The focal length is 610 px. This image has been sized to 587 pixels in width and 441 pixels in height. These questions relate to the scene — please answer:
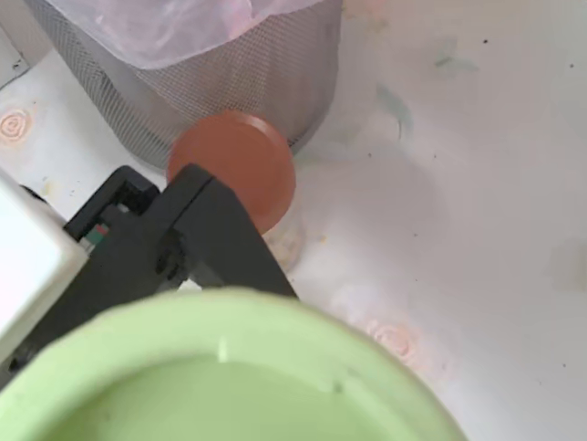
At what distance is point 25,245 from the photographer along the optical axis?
9.3cm

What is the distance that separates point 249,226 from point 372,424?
0.10 meters

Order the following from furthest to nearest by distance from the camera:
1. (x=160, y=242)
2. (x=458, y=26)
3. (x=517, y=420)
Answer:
(x=458, y=26), (x=517, y=420), (x=160, y=242)

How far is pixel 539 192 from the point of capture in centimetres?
48.7

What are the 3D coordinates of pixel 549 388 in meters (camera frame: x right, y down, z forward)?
(0.161, 0.097, 0.435)

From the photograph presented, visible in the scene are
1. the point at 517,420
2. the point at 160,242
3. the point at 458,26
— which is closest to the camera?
the point at 160,242

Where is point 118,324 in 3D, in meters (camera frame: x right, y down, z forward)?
(-0.024, 0.013, 0.083)

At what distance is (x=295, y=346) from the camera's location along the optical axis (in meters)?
0.08

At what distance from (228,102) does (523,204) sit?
23.7cm

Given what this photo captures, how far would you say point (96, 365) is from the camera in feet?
0.26

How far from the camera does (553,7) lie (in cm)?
54.9

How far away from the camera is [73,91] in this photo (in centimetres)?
55.1

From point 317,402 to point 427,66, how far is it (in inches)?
19.17

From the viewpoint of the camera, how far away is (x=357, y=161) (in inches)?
19.91

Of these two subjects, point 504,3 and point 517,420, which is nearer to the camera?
point 517,420

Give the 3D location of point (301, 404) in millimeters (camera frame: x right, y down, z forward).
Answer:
(0, 22, 85)

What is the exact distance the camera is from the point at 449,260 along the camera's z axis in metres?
0.47

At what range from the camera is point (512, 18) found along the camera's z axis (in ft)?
1.80

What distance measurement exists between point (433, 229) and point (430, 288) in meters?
0.04

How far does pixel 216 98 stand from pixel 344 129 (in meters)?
0.16

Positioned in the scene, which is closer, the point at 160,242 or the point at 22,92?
the point at 160,242
